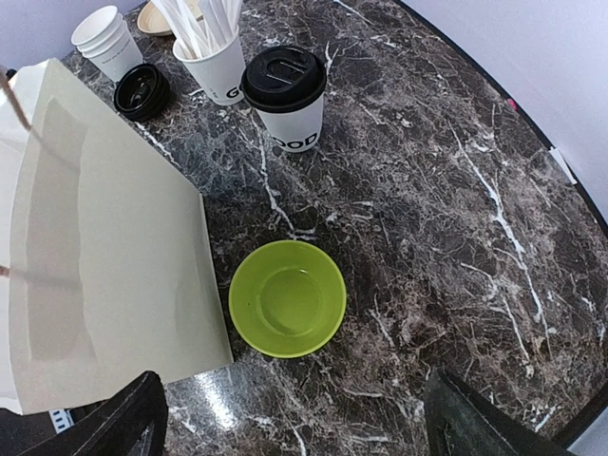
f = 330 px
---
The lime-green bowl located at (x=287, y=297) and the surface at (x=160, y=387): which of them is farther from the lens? lime-green bowl located at (x=287, y=297)
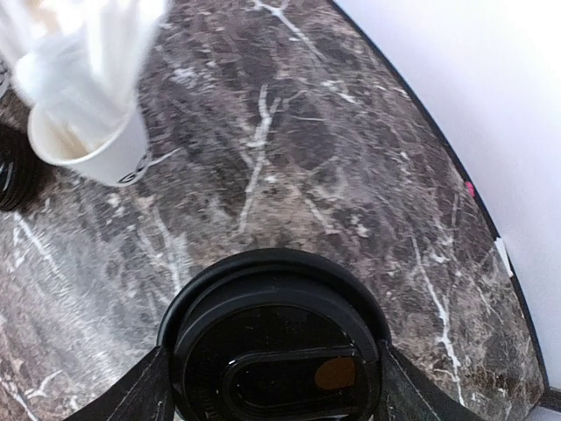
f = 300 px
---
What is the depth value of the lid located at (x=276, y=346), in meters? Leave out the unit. 0.088
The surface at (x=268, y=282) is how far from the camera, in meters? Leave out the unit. 0.091
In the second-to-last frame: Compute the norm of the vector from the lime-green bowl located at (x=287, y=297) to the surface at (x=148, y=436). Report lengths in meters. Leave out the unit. 0.265
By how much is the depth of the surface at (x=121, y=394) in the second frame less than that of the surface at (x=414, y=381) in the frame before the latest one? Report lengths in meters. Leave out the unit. 0.245
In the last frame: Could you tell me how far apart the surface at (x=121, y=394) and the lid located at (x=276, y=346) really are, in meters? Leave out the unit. 0.049
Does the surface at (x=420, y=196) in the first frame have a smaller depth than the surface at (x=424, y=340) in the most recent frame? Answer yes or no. No
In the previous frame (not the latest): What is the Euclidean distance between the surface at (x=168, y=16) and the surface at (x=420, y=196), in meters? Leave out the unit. 0.382
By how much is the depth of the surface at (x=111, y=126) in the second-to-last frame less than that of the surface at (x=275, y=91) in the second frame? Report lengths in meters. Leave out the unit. 0.106
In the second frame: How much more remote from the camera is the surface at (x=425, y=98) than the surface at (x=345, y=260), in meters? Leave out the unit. 0.065
